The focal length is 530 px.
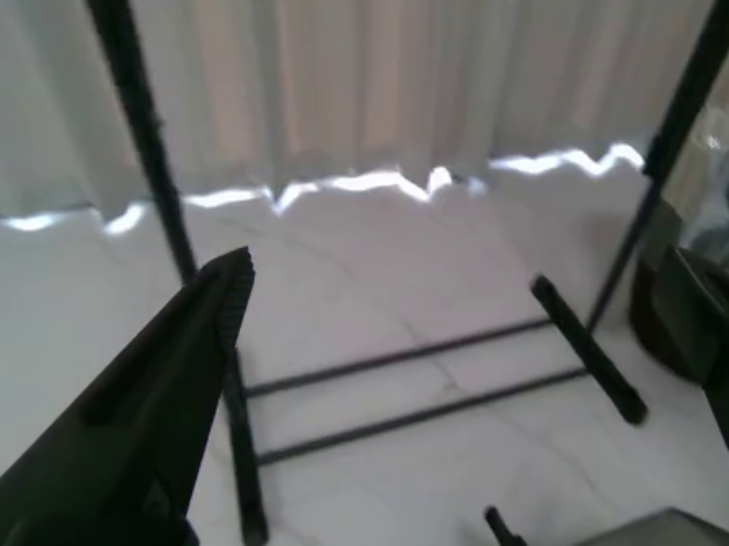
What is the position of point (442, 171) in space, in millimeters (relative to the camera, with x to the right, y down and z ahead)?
(237, -297, 1554)

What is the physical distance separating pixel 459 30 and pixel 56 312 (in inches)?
43.57

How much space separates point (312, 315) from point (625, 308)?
2.361 feet

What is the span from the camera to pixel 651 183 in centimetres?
81.7

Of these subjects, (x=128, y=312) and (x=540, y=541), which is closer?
(x=540, y=541)

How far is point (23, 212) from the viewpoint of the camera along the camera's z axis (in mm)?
1365

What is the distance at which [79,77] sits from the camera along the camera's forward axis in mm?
1171

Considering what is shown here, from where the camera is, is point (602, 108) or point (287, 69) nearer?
point (287, 69)

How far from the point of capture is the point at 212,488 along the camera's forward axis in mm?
894

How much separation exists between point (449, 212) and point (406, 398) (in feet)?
2.034

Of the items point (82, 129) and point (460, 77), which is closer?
point (82, 129)

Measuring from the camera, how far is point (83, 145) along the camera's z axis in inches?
48.46

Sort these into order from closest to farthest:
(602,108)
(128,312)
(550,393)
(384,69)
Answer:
1. (550,393)
2. (128,312)
3. (384,69)
4. (602,108)

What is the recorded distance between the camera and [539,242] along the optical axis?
1.371 m

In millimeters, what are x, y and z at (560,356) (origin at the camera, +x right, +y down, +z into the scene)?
(418, 176, 1092)

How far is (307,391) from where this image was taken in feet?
3.364

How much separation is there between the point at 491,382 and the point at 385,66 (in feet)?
2.692

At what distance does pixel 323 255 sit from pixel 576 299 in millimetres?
615

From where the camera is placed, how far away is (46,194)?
1.348 m

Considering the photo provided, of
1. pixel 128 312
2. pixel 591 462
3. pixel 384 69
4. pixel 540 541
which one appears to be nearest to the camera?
pixel 540 541

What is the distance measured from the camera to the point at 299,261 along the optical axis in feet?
4.260

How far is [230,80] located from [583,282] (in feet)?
3.172

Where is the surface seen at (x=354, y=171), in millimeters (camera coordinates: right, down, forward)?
(-20, -285, 1516)
